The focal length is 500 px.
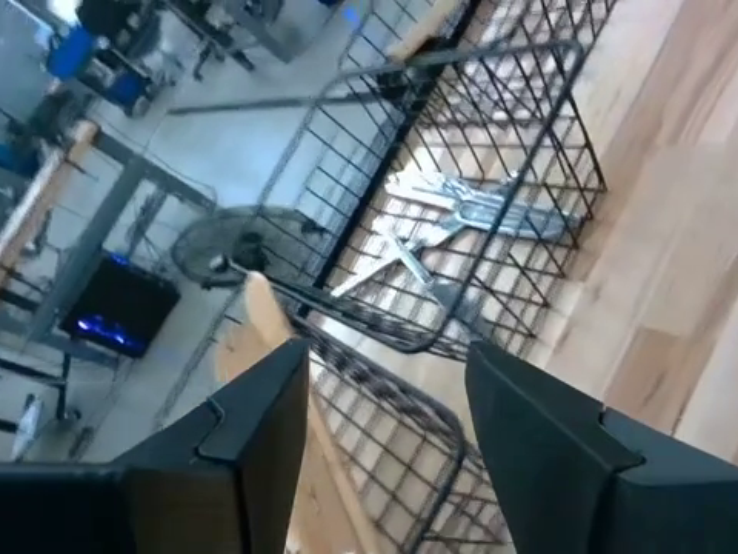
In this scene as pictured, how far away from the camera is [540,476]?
7.2 cm

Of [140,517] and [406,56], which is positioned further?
[406,56]

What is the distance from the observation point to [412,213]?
0.53 metres

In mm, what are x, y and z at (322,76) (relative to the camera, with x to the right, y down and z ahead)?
(-277, -1171, 2895)

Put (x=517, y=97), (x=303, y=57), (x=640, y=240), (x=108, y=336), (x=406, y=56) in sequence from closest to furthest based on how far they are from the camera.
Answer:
(x=640, y=240)
(x=517, y=97)
(x=406, y=56)
(x=108, y=336)
(x=303, y=57)

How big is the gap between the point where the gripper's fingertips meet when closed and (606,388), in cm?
27.6

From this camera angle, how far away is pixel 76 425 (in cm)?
306.7

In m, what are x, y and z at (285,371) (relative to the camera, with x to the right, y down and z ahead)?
(-0.015, 0.016, 0.086)

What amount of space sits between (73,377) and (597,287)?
3776 mm

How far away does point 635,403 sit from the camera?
31.9cm

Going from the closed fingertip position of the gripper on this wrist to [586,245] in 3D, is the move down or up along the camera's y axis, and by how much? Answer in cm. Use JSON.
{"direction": "up", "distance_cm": 4.4}

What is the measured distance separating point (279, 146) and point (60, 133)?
1.34 meters

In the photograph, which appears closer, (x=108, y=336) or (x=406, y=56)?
(x=406, y=56)

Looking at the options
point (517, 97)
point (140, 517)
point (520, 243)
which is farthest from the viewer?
point (517, 97)

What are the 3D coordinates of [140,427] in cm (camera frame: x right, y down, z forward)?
(-121.8, 79.9, 256.7)

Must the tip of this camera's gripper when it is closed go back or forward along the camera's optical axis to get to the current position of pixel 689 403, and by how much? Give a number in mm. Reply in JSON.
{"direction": "forward", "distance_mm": 191}

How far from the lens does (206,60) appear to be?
4679 millimetres

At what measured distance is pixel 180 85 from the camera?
4987mm

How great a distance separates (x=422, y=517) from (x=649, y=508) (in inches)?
14.17

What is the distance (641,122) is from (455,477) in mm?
325

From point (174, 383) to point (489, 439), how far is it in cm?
271.3

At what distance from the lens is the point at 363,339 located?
0.50m

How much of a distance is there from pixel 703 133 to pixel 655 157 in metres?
0.03

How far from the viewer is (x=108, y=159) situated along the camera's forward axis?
10.008 feet

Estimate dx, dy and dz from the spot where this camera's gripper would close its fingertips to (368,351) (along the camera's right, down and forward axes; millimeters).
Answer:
(-5, 53, 377)

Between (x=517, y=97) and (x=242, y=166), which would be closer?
(x=517, y=97)

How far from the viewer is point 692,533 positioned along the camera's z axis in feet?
0.15
